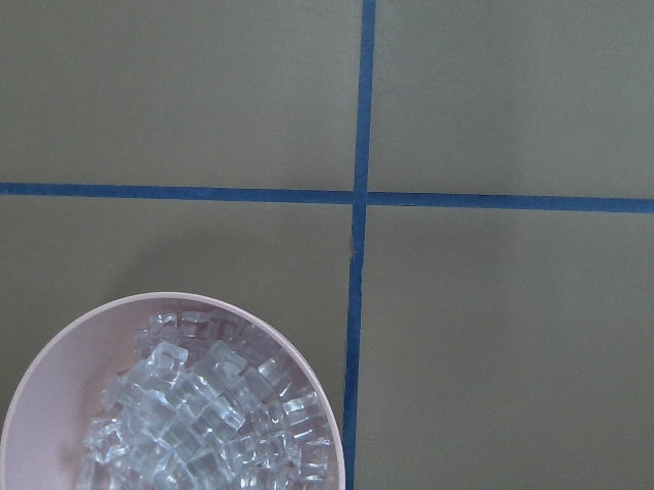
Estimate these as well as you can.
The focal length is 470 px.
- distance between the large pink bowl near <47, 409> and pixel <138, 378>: 6cm.
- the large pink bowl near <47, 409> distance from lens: 30cm.
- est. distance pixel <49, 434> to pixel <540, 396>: 33cm.
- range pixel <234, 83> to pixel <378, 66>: 11cm.
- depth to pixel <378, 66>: 36cm.
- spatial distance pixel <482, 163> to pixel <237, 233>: 19cm.
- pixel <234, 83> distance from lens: 37cm.
